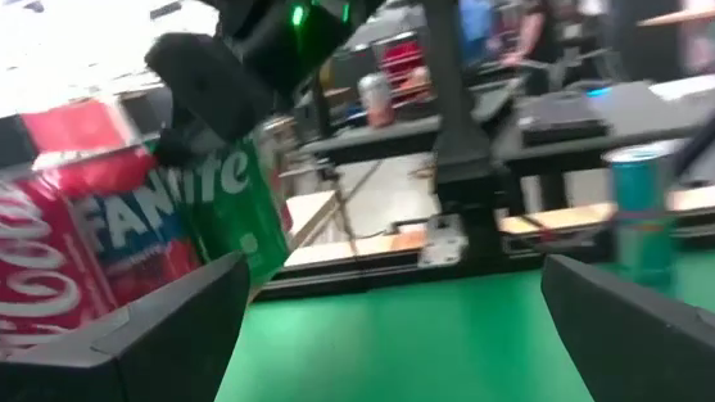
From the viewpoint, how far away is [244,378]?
18.05 inches

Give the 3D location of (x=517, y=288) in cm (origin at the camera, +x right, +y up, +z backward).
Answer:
(18.5, -10.1, -47.8)

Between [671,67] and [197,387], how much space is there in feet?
14.516

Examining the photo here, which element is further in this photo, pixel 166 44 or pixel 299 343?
pixel 299 343

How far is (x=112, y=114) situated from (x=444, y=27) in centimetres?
536.2

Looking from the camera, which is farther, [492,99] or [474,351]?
[492,99]

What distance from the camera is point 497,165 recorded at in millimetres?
491

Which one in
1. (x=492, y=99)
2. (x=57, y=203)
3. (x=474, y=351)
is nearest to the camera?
(x=57, y=203)

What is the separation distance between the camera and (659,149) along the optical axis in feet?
1.303

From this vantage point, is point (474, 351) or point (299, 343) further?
point (299, 343)

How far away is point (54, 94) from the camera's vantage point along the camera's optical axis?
4.698 m

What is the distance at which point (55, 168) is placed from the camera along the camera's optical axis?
0.713ft

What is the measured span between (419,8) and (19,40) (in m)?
5.643

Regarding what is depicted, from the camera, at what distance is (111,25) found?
4637 millimetres

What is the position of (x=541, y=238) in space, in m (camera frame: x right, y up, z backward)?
(0.234, -0.047, -0.526)

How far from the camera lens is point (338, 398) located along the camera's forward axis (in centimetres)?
39.0

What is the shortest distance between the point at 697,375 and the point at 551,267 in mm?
42

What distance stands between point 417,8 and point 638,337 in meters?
0.466

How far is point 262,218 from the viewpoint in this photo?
1.062 feet

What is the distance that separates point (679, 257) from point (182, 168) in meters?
0.509

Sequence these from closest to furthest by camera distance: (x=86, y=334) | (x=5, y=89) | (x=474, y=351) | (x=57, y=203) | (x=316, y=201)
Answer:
(x=86, y=334) → (x=57, y=203) → (x=474, y=351) → (x=316, y=201) → (x=5, y=89)

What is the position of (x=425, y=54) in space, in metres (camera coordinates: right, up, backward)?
(0.081, 0.174, -0.493)

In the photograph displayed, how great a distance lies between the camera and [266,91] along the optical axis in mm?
212
